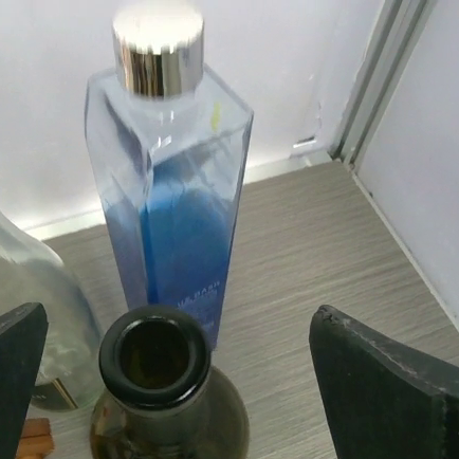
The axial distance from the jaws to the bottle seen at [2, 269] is 2.5 inches.
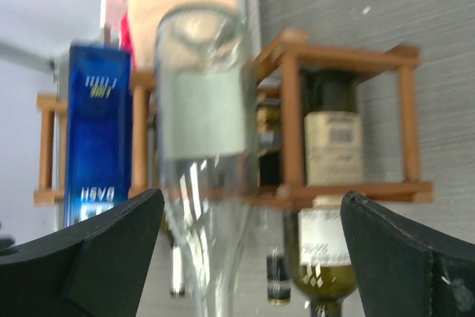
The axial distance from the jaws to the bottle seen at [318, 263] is 0.5 inches.
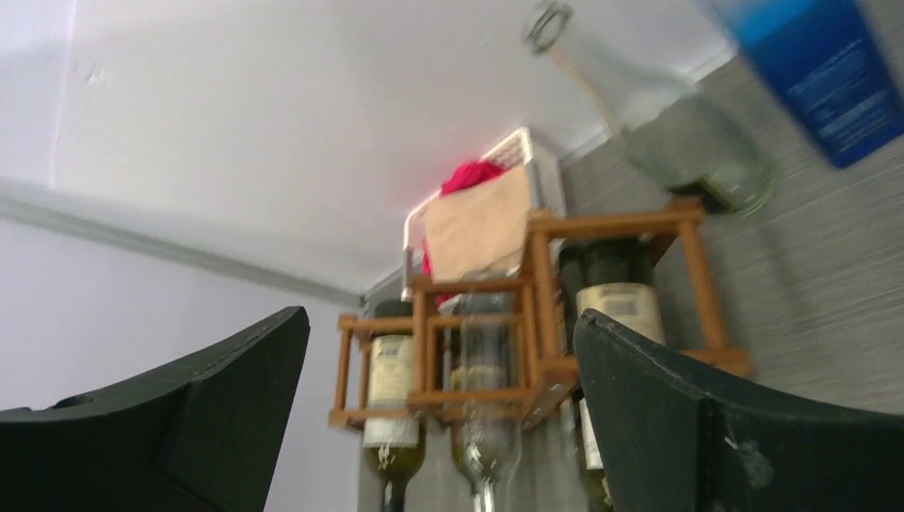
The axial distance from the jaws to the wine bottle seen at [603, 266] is 5.7 inches.
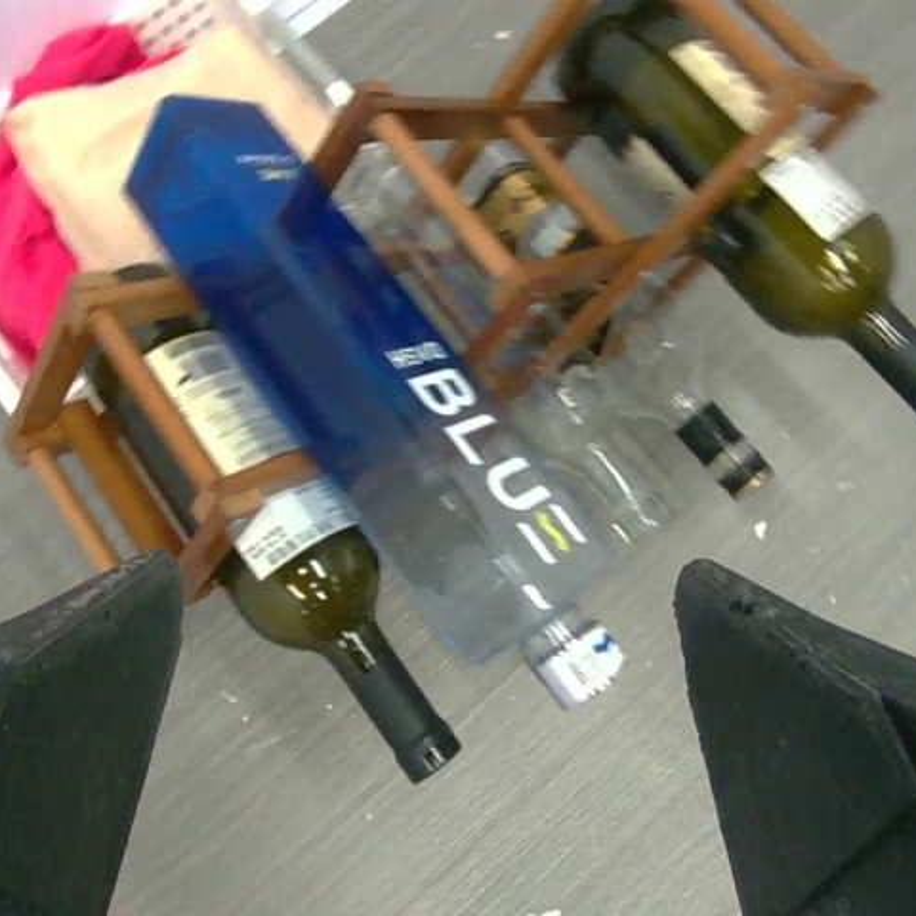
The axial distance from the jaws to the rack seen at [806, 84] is 10.9 inches.
